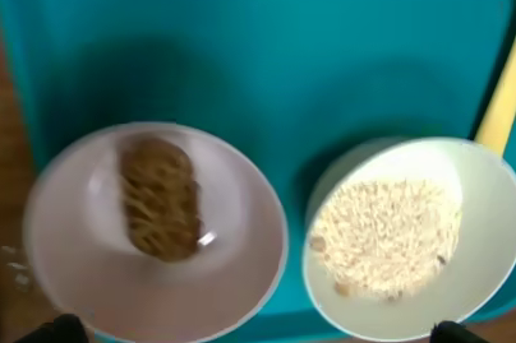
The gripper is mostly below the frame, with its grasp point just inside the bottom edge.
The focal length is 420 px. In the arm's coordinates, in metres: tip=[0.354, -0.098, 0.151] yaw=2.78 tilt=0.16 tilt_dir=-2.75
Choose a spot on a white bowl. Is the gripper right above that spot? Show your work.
White bowl: at (446, 160)
Where the gripper would land: (230, 173)
Offset right in the picture ≈ 0.116 m
Offset up in the picture ≈ 0.005 m
Picture right, in the arm's axes = (cos(yaw), sin(yaw)) = (cos(2.78), sin(2.78)) = (-0.935, 0.354)
Picture up, in the arm's axes = (-sin(yaw), cos(yaw)) = (-0.354, -0.935)
Move = offset right × picture right + offset up × picture up = 0.116 × (-0.935, 0.354) + 0.005 × (-0.354, -0.935) = (-0.110, 0.036) m
New position = tip + move = (0.354, -0.098) + (-0.110, 0.036) = (0.244, -0.062) m
Length of the move = √((-0.110)² + 0.036²) = 0.116 m
Lined up (within 0.02 m)? 0.116 ≥ 0.02, so no
